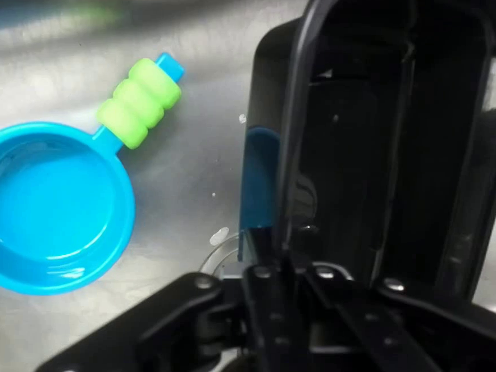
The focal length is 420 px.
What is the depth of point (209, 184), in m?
0.349
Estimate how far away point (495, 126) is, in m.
0.186
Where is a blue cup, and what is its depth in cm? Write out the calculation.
Pixel: (42, 199)
Opposite edges: (36, 122), (47, 294)
Span in pixels = sqrt((47 - 36)^2 + (294 - 122)^2) = 172 px
Physical span: about 11.6 cm
Distance from the camera = focal length * physical span / span in pixels = 420 * 11.6 / 172 = 28.3 cm
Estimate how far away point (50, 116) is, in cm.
30.4
